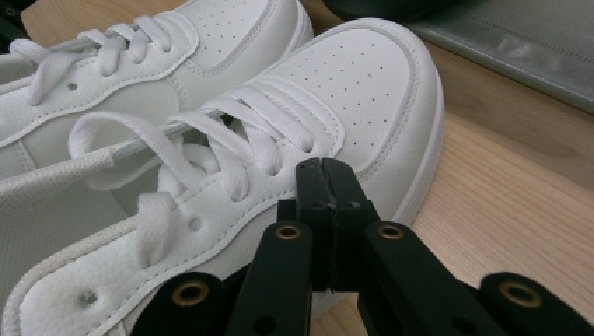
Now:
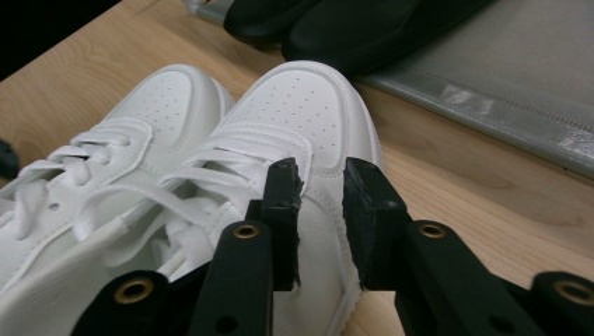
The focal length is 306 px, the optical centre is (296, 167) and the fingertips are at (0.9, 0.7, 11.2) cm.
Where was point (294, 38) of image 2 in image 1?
out of view
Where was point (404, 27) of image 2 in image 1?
out of view
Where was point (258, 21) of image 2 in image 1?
out of view
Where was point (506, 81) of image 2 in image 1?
[581, 34]
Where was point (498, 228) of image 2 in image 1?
[553, 199]
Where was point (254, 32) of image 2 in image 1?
out of view
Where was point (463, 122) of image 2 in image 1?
[522, 80]
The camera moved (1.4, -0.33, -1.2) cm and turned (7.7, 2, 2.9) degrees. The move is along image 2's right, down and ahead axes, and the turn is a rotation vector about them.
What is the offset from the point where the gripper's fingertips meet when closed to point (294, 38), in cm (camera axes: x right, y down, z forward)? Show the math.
Same point in image 1: out of view, so can't triangulate
Depth by eye ≈ 23.2 cm
Right of the camera = (x − centre x) × depth ÷ focal length = (294 − 296) × 23.2 ÷ 306 = -0.2 cm
Down from the camera = (y − centre y) × depth ÷ focal length = (38 − 167) × 23.2 ÷ 306 = -9.8 cm
From the fingertips = (right, down, depth) − fingertips = (-0.2, -9.8, 23.2) − (0.9, 0.7, 11.2) = (-1.1, -10.5, 12.0) cm
Would closing now pinch that exact spot? no
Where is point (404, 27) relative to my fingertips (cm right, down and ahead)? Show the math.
Same point in image 1: out of view, so can't triangulate
Depth by eye ≈ 21.1 cm
Right of the camera ≈ 7.5 cm
Down from the camera ≈ -9.8 cm
From the fingertips = (right, down, depth) − fingertips = (7.5, -9.8, 21.1) − (0.9, 0.7, 11.2) = (6.6, -10.5, 9.9) cm
Would closing now pinch that exact spot? no
